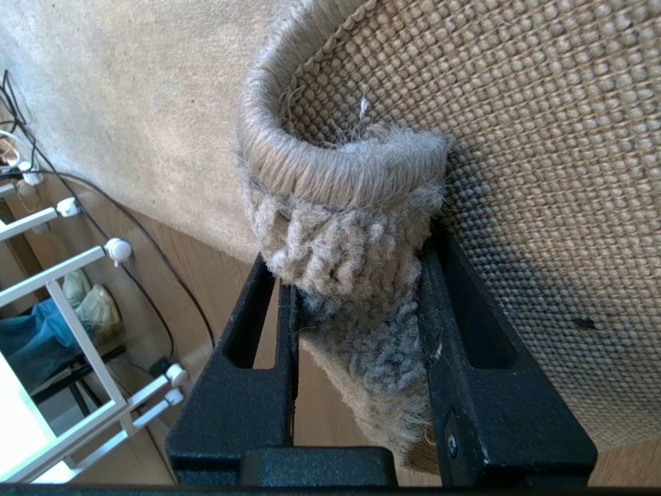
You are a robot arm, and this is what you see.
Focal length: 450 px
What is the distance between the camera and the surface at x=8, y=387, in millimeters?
994 mm
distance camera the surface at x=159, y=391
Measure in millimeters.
1117 mm
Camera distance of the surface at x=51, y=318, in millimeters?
1432 mm
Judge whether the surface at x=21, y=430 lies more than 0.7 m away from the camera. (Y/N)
Y
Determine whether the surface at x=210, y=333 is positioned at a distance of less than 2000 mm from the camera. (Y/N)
Y
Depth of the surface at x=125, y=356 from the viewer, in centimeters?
155.6 cm
